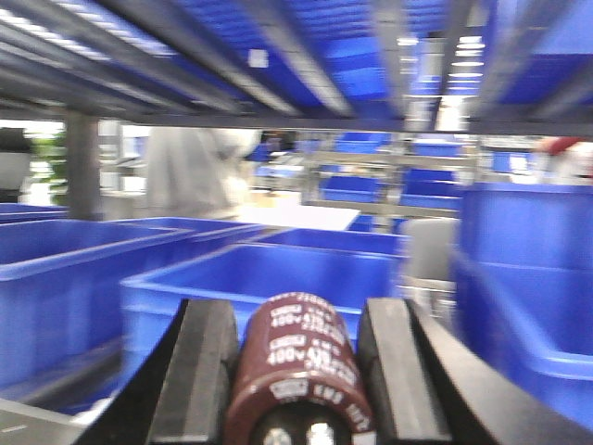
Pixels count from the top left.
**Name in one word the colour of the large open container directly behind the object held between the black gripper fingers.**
Blue

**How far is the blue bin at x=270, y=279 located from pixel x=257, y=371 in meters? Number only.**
0.783

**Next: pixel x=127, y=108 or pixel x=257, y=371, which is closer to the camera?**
pixel x=257, y=371

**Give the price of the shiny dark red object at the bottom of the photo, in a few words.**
Can't tell from the photo.

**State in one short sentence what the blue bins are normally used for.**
They are normally used for storing and sorting items.

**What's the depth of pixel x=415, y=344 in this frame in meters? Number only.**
0.106

